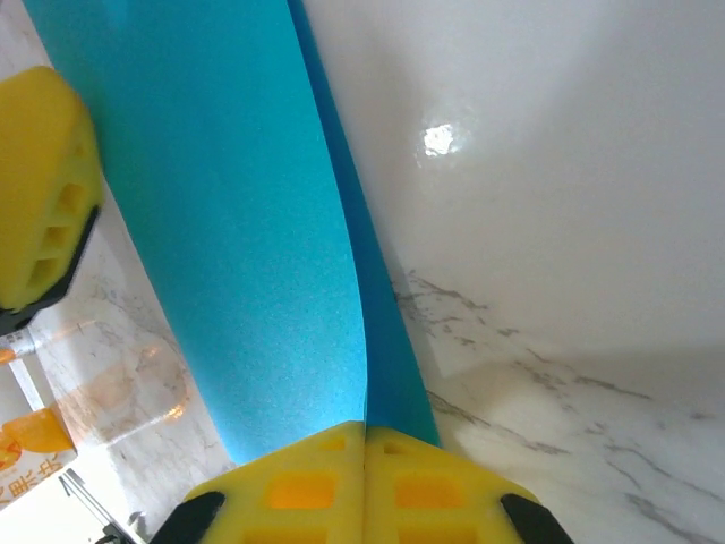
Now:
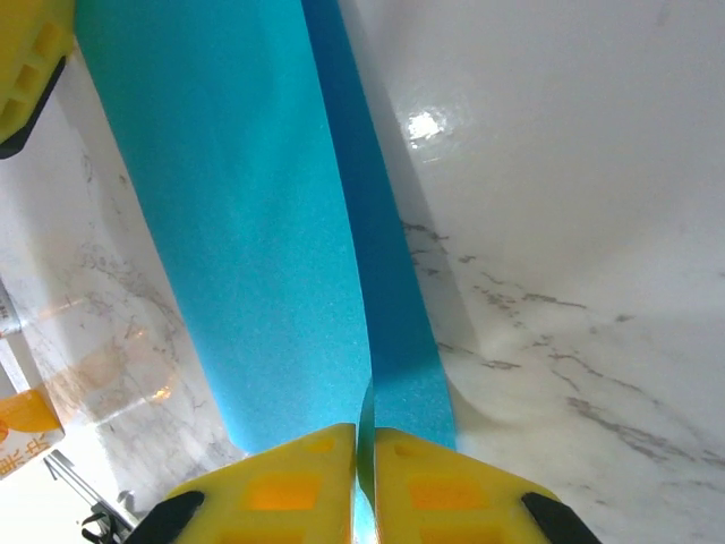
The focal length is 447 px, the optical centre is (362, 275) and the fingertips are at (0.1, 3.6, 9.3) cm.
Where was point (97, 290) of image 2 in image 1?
[109, 322]
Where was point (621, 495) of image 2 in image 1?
out of view
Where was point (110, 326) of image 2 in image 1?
[121, 358]
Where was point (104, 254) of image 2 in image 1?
[114, 287]
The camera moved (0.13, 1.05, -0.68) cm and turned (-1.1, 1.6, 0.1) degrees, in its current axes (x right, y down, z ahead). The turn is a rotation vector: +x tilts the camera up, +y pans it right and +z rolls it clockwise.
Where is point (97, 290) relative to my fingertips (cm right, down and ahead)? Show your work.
Match in image 1: (109, 322)
Lens distortion: small
With the camera's turn undone = (109, 322) rotated by (1.1, -1.6, -0.1) degrees = (93, 314)
Parallax in y = 314 - 290 = 24 px
Pixels from centre = 314 - 275 = 39 px
Depth = (focal length * move down - pixels from centre * move ahead) / parallax = (447 * 1.05 - 39 * (-0.68)) / 24 = (469.35 - (-26.52)) / 24 = 495.87 / 24 = 20.7 cm
Right of the camera = (x - centre x) * depth / focal length = (97 - 362) * 20.7 / 447 = -12.3 cm
Down from the camera = (y - centre y) * depth / focal length = (290 - 275) * 20.7 / 447 = 0.7 cm
Offset = (right, down, depth) - fingertips = (-12.3, 0.7, 20.7) - (0.1, 3.6, 9.3) = (-12.4, -2.9, 11.4) cm
Between the fingers? no
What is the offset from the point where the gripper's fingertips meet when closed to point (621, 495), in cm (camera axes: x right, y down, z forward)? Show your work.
Match in image 1: out of view, so can't triangulate
Estimated depth: about 8.0 cm
Right of the camera = (x - centre x) * depth / focal length = (621 - 362) * 8.0 / 447 = 4.6 cm
Down from the camera = (y - centre y) * depth / focal length = (495 - 275) * 8.0 / 447 = 3.9 cm
Offset = (right, down, depth) - fingertips = (4.6, 3.9, 8.0) - (0.1, 3.6, 9.3) = (4.5, 0.3, -1.3) cm
Between the fingers? maybe
